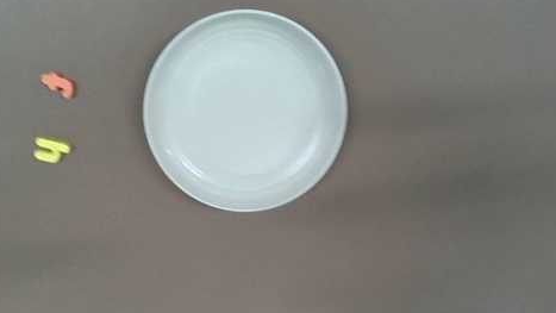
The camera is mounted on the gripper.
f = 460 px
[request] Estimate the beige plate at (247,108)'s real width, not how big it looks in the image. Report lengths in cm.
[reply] 19.9
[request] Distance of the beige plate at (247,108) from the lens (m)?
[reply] 0.471
